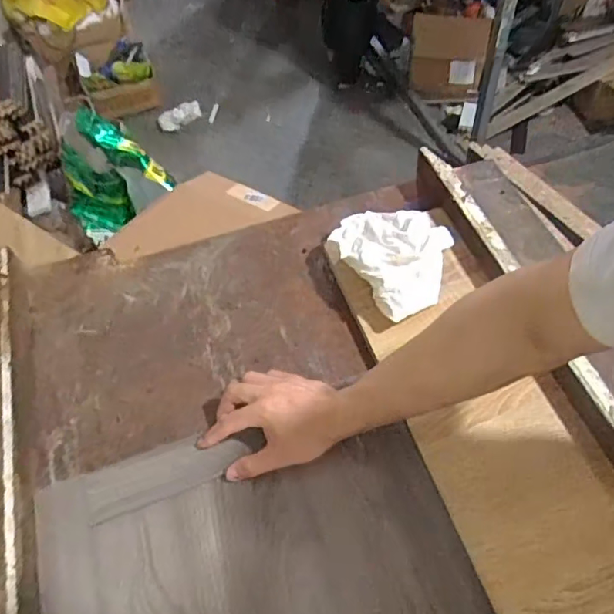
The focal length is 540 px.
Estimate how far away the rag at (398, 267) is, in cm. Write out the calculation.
Edges: (364, 211), (436, 304)
Real size ~ 15.2 cm
Size in pixels = sqrt((436 - 364)**2 + (304 - 211)**2) = 118 px
Depth = focal length * real size / size in pixels = 540 * 15.2 / 118 = 69.6 cm
